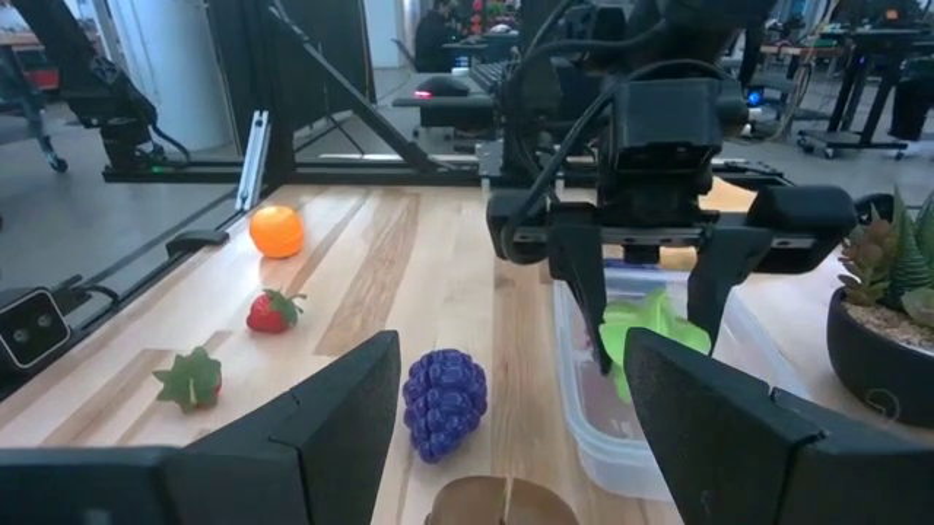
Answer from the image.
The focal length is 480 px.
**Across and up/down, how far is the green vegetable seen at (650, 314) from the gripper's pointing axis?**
Right by 3.0 inches, down by 1.8 inches

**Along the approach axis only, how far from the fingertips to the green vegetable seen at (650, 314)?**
4.3 inches

